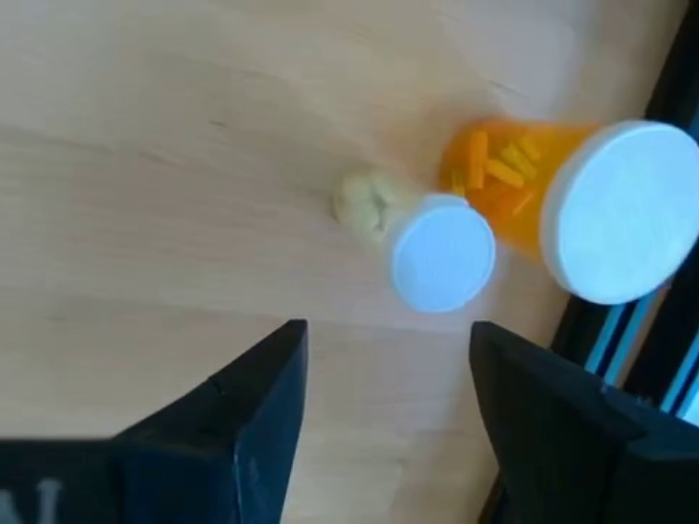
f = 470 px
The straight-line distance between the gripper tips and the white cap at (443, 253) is 2.5cm.
